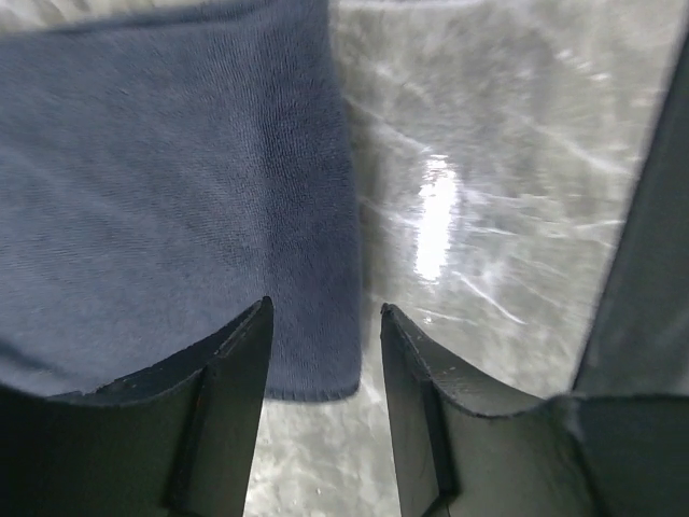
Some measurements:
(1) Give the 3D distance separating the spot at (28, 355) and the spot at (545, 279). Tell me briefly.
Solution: 23.0 centimeters or so.
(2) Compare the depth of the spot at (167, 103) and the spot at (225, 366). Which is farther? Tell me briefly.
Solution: Probably the spot at (167, 103).
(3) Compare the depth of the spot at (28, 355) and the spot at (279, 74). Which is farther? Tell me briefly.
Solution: Probably the spot at (28, 355).
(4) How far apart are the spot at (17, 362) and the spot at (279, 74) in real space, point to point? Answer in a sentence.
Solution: That's roughly 17.1 centimeters.
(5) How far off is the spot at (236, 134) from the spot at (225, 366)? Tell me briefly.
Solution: Straight line: 9.5 centimeters.
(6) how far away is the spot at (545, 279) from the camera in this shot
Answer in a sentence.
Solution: The depth is 18.0 centimeters.
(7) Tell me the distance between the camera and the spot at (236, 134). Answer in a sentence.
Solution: The spot at (236, 134) sits about 15.5 centimeters away.
